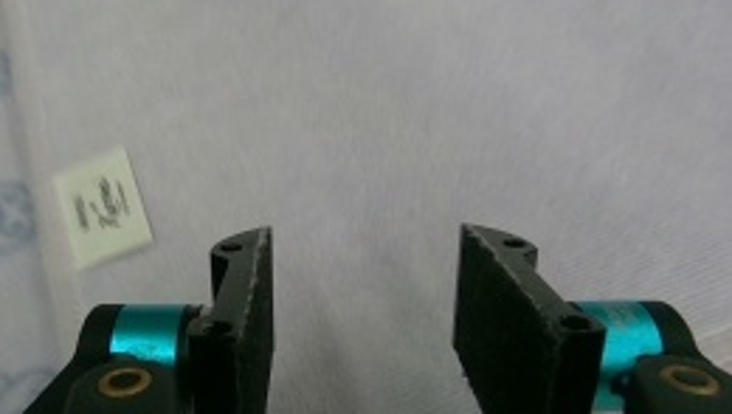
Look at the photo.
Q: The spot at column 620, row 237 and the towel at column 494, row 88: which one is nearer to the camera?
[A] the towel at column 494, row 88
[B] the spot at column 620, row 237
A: B
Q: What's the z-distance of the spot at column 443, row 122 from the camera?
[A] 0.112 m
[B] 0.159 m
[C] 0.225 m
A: B
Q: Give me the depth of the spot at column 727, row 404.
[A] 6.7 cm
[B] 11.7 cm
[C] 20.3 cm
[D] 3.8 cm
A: A
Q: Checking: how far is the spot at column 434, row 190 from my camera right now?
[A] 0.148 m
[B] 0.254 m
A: A
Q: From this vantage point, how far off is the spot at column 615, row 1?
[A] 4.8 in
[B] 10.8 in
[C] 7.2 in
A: C
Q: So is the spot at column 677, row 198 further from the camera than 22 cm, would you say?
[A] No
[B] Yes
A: A
